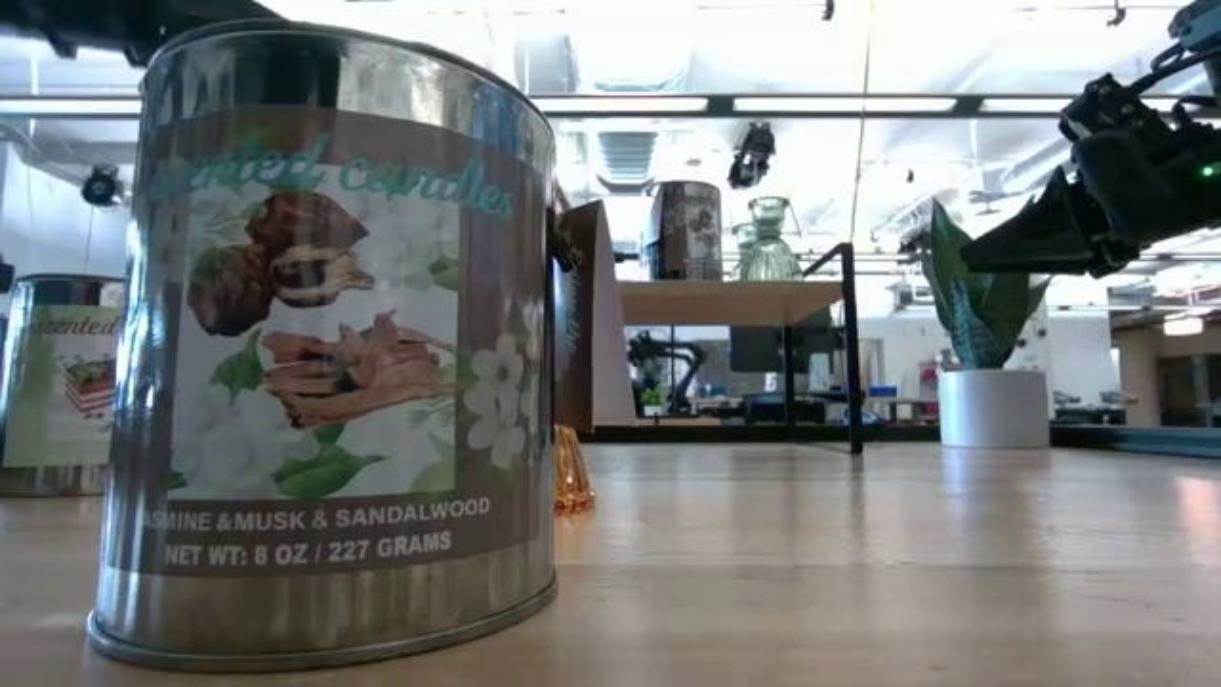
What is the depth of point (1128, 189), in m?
0.340
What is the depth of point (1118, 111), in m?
0.384
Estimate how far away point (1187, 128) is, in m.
0.382
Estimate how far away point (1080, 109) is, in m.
0.410
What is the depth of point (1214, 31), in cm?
36.7
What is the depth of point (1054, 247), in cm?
39.8
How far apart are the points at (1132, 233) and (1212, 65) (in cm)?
13.5
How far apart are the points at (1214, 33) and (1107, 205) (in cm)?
13.6
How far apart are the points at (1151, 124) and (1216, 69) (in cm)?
4.1
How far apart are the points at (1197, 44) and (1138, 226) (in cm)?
14.5
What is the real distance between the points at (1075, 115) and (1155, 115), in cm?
4.1
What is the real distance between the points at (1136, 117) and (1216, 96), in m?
0.052
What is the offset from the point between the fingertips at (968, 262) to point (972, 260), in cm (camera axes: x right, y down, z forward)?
-1.3, 0.2, -2.8
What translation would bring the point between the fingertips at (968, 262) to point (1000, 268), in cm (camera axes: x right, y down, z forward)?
3.1, 0.3, 1.0
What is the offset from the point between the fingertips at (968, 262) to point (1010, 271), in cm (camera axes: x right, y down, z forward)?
3.6, 0.6, 0.7
